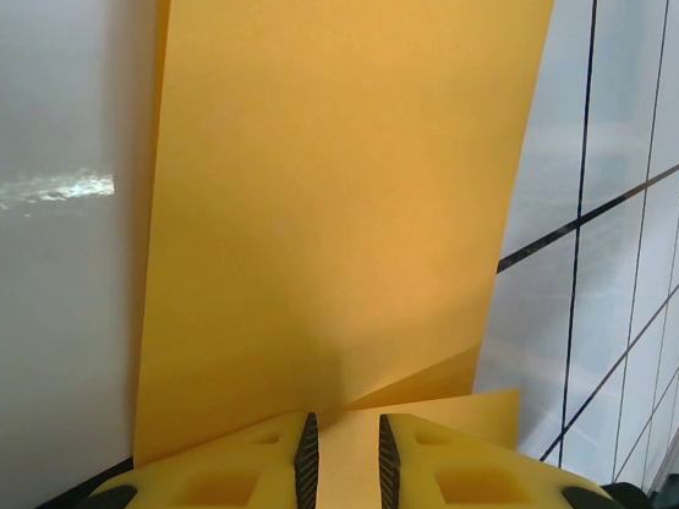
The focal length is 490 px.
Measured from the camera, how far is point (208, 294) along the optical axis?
7.5 centimetres

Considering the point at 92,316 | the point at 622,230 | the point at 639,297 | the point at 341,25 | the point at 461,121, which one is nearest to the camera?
the point at 92,316

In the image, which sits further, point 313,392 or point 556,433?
point 556,433

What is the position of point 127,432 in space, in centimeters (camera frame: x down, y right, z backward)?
(2.6, -3.1, -7.1)

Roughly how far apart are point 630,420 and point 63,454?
36.2cm

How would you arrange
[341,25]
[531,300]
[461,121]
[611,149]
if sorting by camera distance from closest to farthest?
[341,25]
[461,121]
[531,300]
[611,149]

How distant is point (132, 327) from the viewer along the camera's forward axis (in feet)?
0.227

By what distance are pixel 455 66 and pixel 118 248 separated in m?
0.085

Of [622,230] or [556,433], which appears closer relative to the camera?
[556,433]

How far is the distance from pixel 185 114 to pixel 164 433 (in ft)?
0.157

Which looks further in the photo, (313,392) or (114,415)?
(313,392)

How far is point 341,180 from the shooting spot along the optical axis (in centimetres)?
9.2

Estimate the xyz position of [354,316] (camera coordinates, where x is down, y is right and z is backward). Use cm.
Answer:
(1.3, 0.3, -10.0)

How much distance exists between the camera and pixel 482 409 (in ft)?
0.466

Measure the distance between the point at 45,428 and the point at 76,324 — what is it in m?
0.014

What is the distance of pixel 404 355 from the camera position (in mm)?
115

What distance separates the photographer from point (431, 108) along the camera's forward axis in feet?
0.354

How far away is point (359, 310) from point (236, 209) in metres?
0.037

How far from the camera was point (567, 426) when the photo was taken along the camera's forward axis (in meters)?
0.225

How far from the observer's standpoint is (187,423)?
0.076 m

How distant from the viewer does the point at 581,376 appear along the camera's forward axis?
0.228 meters

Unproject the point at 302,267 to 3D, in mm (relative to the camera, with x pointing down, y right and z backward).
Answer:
(2, -7, -88)

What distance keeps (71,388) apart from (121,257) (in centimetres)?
1.9
